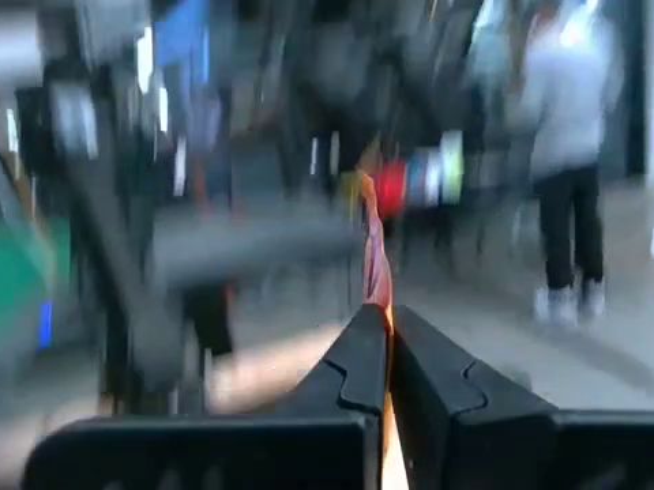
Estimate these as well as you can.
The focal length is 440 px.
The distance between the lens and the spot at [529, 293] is 9.6 feet.
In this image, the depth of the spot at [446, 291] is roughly 10.5 feet.
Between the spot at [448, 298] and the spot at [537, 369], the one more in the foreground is the spot at [537, 369].
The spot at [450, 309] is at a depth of 9.5 feet.
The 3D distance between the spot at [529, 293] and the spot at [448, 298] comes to 1.8 feet.
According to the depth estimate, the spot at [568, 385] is 6.3 feet from the camera.
